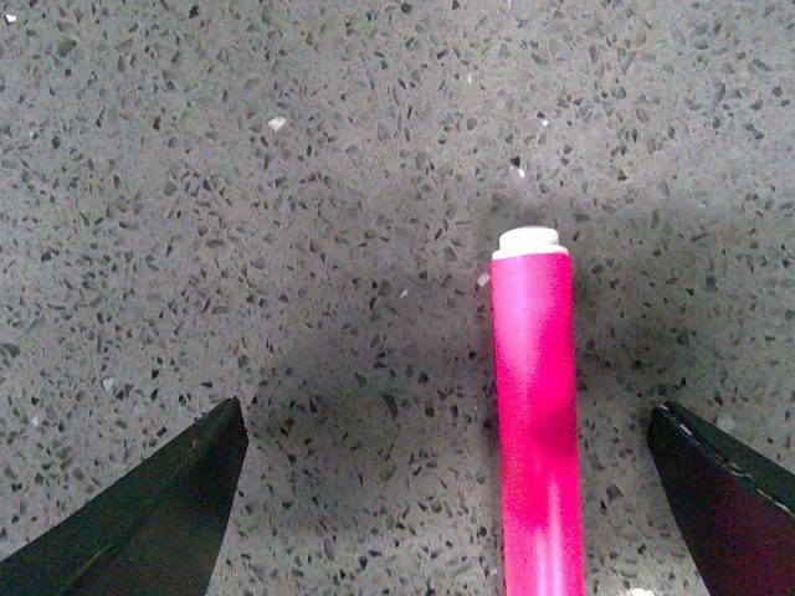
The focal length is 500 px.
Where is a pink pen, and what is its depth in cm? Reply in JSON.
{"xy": [531, 266], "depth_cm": 9.1}
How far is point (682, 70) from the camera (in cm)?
10.4
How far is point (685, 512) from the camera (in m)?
0.089
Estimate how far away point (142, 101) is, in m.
0.108
